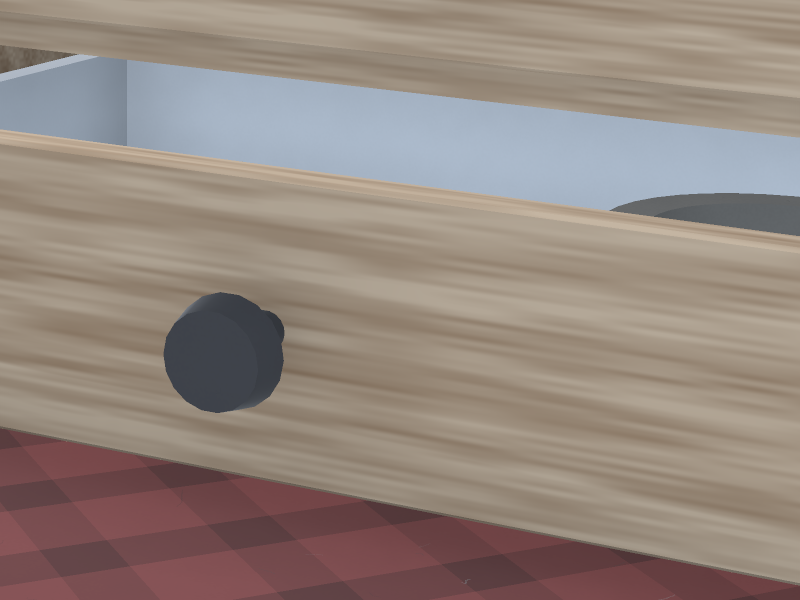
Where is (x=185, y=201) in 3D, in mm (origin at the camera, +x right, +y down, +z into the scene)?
(-51, -23, 476)

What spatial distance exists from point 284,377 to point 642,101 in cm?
13.4

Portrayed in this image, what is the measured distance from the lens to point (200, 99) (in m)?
0.71

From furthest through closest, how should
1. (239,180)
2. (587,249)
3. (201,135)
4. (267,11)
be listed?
(201,135) > (267,11) > (239,180) > (587,249)

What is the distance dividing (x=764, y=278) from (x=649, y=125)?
0.748 feet

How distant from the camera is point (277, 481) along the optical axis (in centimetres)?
48.5

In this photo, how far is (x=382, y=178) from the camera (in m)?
0.69

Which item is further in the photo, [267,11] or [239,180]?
[267,11]

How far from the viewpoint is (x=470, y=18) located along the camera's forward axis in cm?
54.2

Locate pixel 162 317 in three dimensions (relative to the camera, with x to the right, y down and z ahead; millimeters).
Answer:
(-58, 4, 486)

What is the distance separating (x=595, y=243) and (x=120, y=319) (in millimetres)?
124

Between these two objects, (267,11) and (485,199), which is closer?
(485,199)

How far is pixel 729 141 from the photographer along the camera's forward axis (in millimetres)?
638

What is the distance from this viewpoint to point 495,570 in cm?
46.9

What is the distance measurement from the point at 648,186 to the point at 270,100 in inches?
5.43

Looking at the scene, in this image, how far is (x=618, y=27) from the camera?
527mm

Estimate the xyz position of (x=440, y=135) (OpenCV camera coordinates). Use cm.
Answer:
(1.4, -5.5, 67.6)

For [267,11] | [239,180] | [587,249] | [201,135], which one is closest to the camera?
[587,249]

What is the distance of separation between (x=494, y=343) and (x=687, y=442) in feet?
0.16

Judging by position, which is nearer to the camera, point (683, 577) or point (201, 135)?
point (683, 577)

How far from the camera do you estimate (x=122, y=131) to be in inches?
28.36

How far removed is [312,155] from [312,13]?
140 millimetres

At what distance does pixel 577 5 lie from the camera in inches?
20.85
